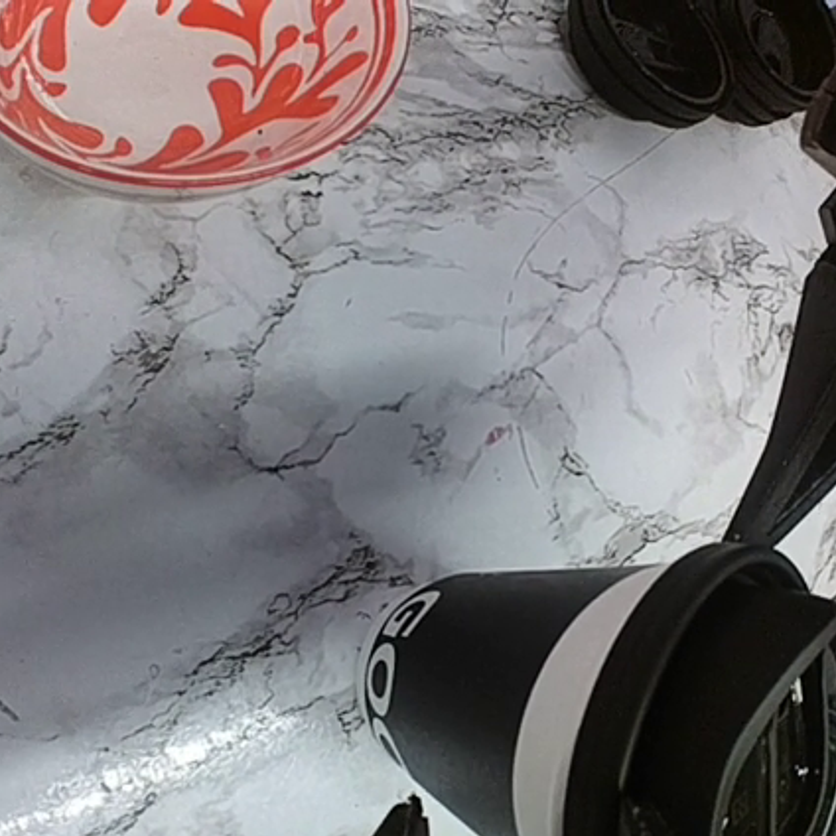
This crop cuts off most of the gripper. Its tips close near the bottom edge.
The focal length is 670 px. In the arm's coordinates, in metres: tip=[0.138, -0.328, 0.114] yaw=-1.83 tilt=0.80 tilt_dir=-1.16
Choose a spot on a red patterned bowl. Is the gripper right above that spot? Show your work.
Red patterned bowl: at (135, 97)
Going straight down, the gripper lands at: (288, 687)
Error right in the image ≈ -0.055 m
Error up in the image ≈ 0.161 m
Image right, in the arm's axes = (cos(yaw), sin(yaw)) = (cos(-1.83), sin(-1.83)) = (-0.256, -0.967)
Image up, in the arm's axes = (-sin(yaw), cos(yaw)) = (0.967, -0.256)
Move = error right × image right + error up × image up = -0.055 × (-0.256, -0.967) + 0.161 × (0.967, -0.256) = (0.170, 0.012) m
Target = tip + move = (0.138, -0.328) + (0.170, 0.012) = (0.308, -0.316) m
Distance to move = √(0.170² + 0.012²) = 0.170 m
Lined up (within 0.02 m)? 0.170 ≥ 0.02, so no
